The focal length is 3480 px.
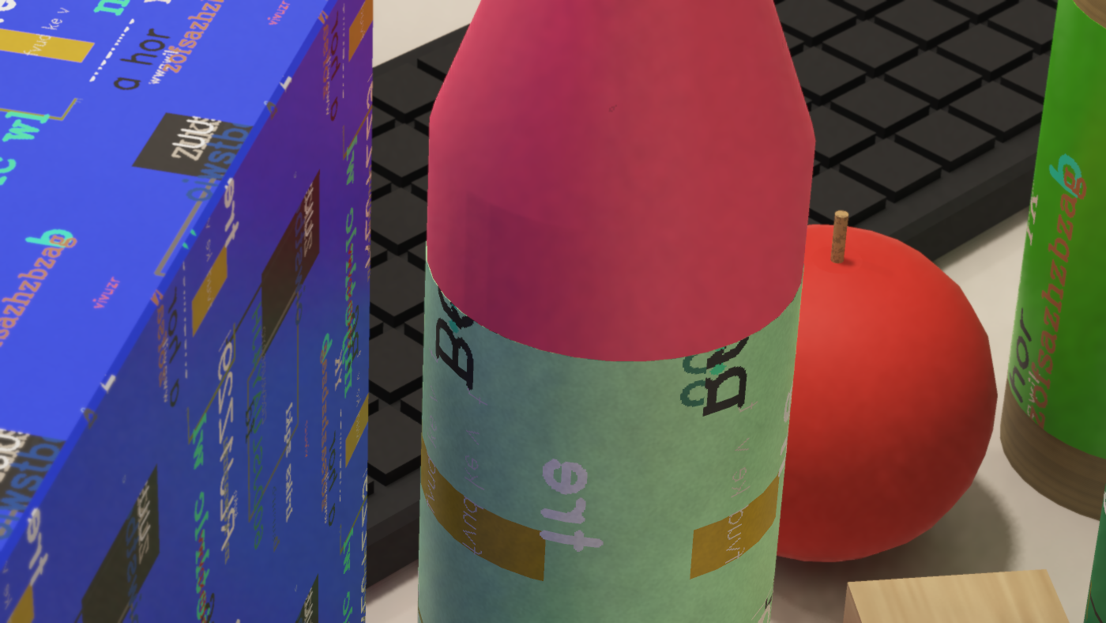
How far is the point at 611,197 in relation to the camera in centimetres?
51.5

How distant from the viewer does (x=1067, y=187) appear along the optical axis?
66.2 cm

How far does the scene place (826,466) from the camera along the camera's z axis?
641 millimetres

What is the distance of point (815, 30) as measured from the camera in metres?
0.817

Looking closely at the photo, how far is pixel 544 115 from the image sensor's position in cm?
51.5

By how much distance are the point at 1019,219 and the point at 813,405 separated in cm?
16.0

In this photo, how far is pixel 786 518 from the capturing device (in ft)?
2.130

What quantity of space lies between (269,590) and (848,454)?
0.592 ft

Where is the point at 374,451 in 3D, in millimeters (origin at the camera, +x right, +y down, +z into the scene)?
(-35, 27, 672)

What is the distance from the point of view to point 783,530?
25.67 inches

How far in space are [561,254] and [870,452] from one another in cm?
13.8

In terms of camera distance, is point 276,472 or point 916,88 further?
point 916,88

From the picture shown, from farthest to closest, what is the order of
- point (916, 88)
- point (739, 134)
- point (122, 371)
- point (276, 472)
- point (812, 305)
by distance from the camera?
point (916, 88) > point (812, 305) > point (739, 134) > point (276, 472) > point (122, 371)

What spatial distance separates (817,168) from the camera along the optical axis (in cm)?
76.8

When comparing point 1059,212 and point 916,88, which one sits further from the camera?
point 916,88

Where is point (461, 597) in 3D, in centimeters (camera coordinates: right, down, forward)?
(-1.5, 4.7, 56.7)

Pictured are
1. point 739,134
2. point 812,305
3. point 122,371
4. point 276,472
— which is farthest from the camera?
point 812,305

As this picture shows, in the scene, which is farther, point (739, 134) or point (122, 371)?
point (739, 134)

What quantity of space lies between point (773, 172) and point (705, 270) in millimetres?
18

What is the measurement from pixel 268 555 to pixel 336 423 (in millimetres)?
34

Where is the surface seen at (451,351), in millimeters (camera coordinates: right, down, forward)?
(-16, 6, 545)

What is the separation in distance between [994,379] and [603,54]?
17.8 centimetres

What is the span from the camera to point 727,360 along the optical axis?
1.756ft
